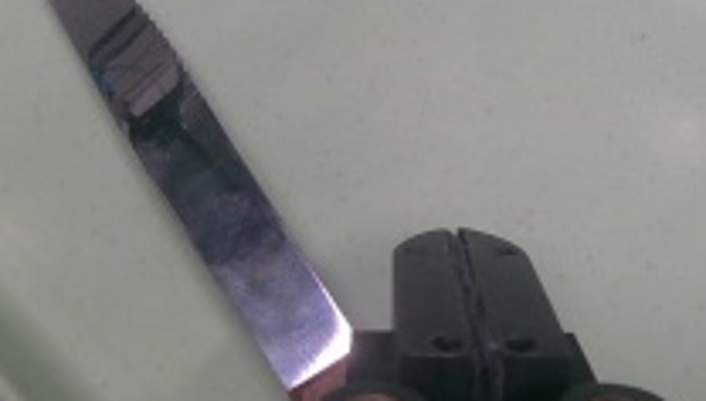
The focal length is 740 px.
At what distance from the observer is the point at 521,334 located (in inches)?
3.04

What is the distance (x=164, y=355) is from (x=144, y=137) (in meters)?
0.039

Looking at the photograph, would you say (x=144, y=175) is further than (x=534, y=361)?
Yes

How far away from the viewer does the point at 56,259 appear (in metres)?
0.124

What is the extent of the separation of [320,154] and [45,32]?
60mm

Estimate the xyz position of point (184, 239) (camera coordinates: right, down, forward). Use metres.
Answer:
(-0.028, 0.007, 0.124)

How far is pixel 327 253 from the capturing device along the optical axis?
0.121 meters

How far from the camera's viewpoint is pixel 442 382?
75mm

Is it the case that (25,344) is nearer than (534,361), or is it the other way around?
(534,361)

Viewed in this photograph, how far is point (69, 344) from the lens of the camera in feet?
0.384

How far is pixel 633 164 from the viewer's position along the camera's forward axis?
12.3 cm

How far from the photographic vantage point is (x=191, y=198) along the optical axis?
0.125m

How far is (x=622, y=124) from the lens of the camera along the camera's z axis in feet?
0.416

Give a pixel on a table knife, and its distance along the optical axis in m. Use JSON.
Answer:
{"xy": [174, 158], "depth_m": 0.129}

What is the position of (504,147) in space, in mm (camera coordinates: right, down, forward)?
(26, -9, 127)

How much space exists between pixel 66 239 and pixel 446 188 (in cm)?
6.5

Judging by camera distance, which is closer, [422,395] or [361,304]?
[422,395]

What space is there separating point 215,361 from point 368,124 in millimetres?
48
